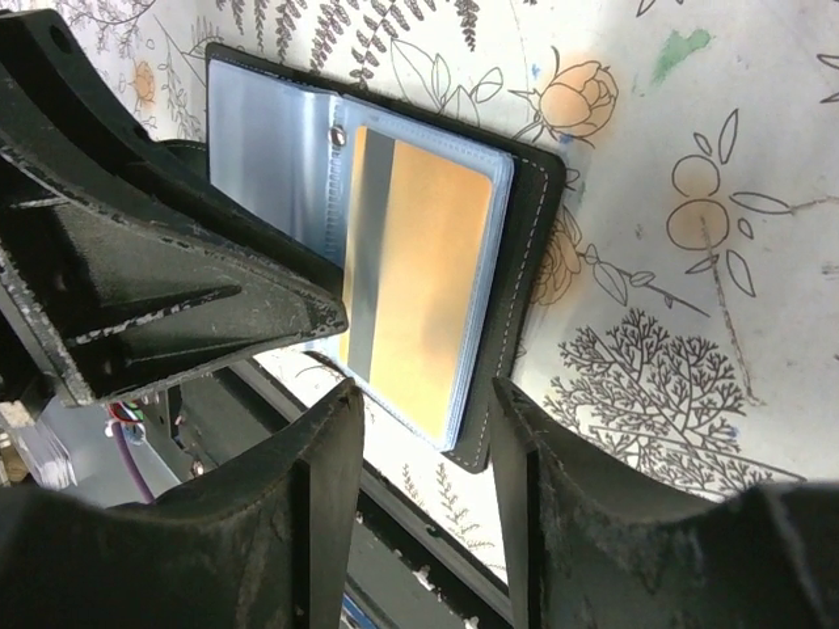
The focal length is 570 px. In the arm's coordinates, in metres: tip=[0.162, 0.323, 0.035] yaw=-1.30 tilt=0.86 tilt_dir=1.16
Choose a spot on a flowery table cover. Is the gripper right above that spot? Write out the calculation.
Flowery table cover: pixel (749, 343)
Where the gripper would land: (472, 365)
Offset right in the image ≈ 0.066 m
Offset up in the image ≈ 0.022 m
Image right, in the arm's axes = (cos(yaw), sin(yaw)) = (cos(-1.30), sin(-1.30)) = (0.267, -0.964)
Image up, in the arm's axes = (-sin(yaw), cos(yaw)) = (0.964, 0.267)
Move = offset right · image right + offset up · image up = 0.066 · (0.267, -0.964) + 0.022 · (0.964, 0.267) = (0.039, -0.058) m
Goal = tip + move = (0.162, 0.323) + (0.039, -0.058) = (0.201, 0.265) m
Distance to move = √(0.039² + (-0.058)²) = 0.070 m
Lined up (within 0.02 m)? 0.070 ≥ 0.02, so no
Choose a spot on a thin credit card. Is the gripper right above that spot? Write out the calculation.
Thin credit card: pixel (421, 195)
Where the gripper would land: (472, 365)
Offset right in the image ≈ -0.018 m
Offset up in the image ≈ 0.046 m
Image right, in the arm's axes = (cos(yaw), sin(yaw)) = (cos(-1.30), sin(-1.30)) = (0.267, -0.964)
Image up, in the arm's axes = (-sin(yaw), cos(yaw)) = (0.964, 0.267)
Move = offset right · image right + offset up · image up = -0.018 · (0.267, -0.964) + 0.046 · (0.964, 0.267) = (0.040, 0.030) m
Goal = tip + move = (0.162, 0.323) + (0.040, 0.030) = (0.202, 0.353) m
Distance to move = √(0.040² + 0.030²) = 0.050 m
Lined up (within 0.02 m)? 0.050 ≥ 0.02, so no
